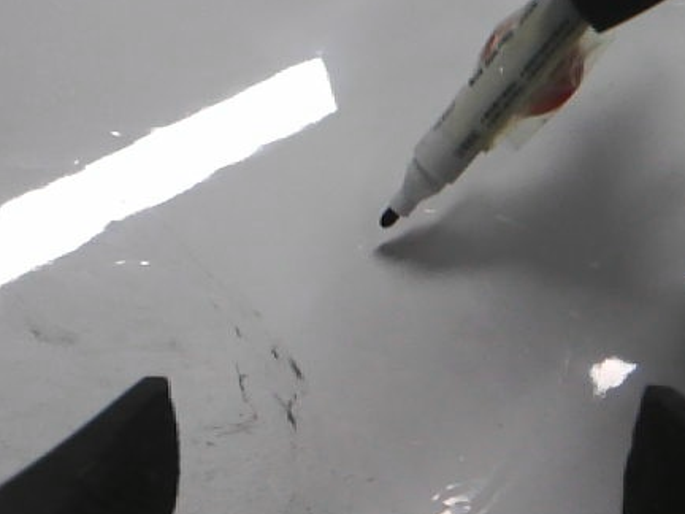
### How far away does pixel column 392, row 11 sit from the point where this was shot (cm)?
27.3 cm or so.

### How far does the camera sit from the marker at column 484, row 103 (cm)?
Close to 20.6 cm.

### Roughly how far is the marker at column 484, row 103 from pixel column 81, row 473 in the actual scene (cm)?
I'd say 14.9 cm.

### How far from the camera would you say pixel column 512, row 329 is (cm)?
It's roughly 24.1 cm from the lens.

